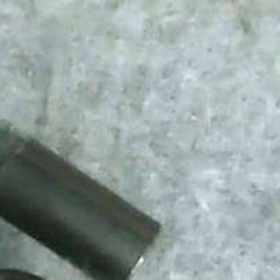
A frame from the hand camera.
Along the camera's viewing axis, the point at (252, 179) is 15 cm out.
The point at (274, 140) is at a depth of 16 cm.
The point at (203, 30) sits 16 cm from the camera.
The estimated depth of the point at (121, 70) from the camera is 15 cm.
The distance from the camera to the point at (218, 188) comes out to 15 cm.
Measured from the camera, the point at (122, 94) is 15 cm away.
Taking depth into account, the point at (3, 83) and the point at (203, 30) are 5 cm apart.
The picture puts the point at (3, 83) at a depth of 15 cm.
